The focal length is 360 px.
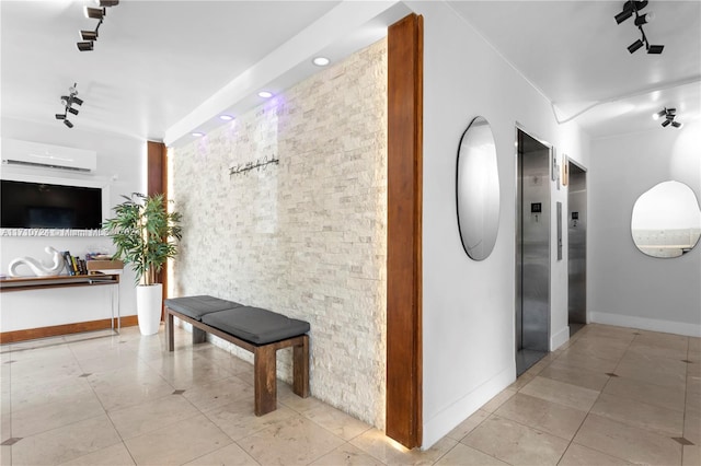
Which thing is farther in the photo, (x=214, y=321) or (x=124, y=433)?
(x=214, y=321)

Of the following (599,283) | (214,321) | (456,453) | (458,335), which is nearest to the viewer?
(456,453)

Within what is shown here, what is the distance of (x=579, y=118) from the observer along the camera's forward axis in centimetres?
493

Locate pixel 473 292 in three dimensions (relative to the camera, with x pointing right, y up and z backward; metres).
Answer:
(0.98, -0.48, -2.87)

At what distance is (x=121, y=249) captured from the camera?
16.5 ft

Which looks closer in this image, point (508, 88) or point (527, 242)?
point (508, 88)

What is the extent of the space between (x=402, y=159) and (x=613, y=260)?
205 inches

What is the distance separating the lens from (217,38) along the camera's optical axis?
10.2 feet

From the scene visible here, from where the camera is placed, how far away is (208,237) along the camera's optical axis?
4.89 m

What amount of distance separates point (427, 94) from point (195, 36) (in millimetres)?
2098

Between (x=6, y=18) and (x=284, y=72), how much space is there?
83.7 inches

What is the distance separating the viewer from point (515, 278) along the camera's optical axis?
3.46 m

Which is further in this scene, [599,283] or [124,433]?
[599,283]

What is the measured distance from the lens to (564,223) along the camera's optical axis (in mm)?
4719

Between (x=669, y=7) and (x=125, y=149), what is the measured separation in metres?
6.75

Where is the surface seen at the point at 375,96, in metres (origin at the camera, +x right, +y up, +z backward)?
(0.18, 1.00, -2.64)

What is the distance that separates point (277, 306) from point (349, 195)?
150cm

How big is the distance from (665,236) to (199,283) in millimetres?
6771

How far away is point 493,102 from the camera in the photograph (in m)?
3.16

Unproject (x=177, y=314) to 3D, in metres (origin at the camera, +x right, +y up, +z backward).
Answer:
(-1.99, -0.94, -4.16)

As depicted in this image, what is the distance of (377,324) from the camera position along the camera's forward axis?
2.59 m

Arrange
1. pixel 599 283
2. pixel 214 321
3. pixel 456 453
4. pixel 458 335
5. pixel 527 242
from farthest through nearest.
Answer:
pixel 599 283
pixel 527 242
pixel 214 321
pixel 458 335
pixel 456 453

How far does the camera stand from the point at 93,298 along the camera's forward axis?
545 cm
